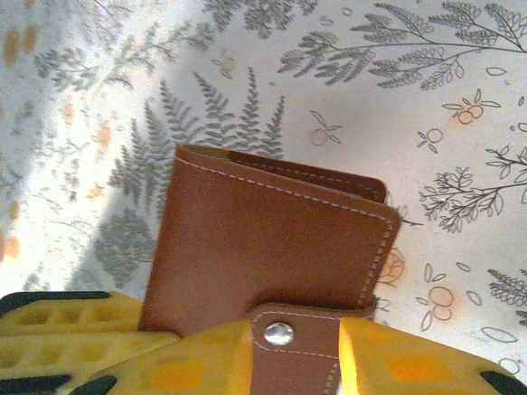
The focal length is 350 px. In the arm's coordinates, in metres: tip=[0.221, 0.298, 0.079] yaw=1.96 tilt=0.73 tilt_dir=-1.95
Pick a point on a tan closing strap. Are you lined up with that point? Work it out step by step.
Tan closing strap: at (296, 374)
Spot straight below the gripper: (333, 316)
Gap right in the image: about -0.017 m
Gap up in the image: about -0.023 m
Image right, in the arm's axes = (cos(yaw), sin(yaw)) = (cos(1.96), sin(1.96)) = (-0.379, 0.925)
Image up, in the arm's axes = (-sin(yaw), cos(yaw)) = (-0.925, -0.379)
Move = gap right * image right + gap up * image up = -0.017 * (-0.379, 0.925) + (-0.023) * (-0.925, -0.379) = (0.028, -0.007) m
Goal = tip + move = (0.221, 0.298) + (0.028, -0.007) = (0.249, 0.291) m
Distance to move = sqrt(0.028^2 + (-0.007)^2) = 0.029 m
Lined up (within 0.02 m)? 0.029 >= 0.02, so no
